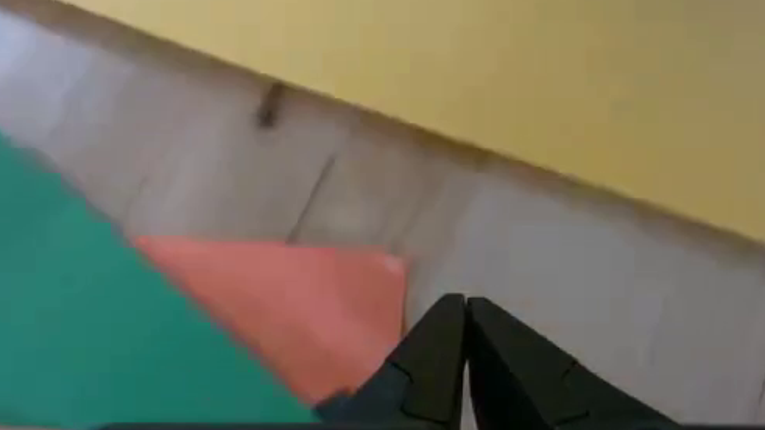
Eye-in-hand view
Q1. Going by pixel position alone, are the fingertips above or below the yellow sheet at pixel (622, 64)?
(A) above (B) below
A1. B

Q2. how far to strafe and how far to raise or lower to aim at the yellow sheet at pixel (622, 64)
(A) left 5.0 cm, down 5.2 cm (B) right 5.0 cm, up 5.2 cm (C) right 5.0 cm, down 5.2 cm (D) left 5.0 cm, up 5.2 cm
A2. B

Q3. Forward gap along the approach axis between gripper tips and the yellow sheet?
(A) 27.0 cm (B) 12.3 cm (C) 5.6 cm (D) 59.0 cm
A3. C

